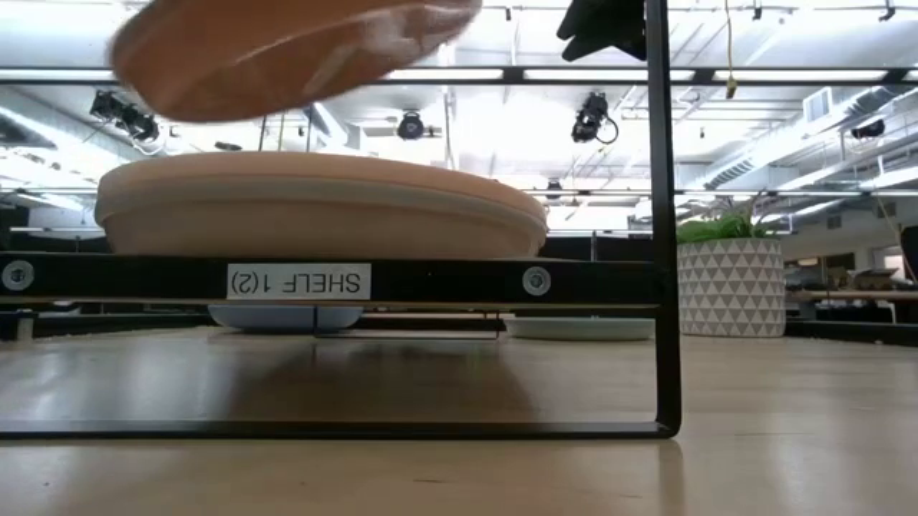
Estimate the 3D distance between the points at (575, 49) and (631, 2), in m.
0.070
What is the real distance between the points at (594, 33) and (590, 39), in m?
0.008
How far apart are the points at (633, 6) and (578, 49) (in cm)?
6.8
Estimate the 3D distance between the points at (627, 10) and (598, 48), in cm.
4.6
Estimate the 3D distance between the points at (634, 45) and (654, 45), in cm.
2.9
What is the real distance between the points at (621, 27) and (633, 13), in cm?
2.3
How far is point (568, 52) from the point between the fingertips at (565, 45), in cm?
1.4
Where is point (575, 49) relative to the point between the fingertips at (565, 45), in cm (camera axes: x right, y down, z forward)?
1.2, -0.1, 1.1
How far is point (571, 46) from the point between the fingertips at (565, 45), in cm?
1.7
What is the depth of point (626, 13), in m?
0.440
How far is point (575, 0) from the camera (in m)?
0.409
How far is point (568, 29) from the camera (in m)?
0.411
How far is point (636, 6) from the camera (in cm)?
44.6
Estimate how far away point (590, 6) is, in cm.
40.2
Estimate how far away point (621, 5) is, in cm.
44.8
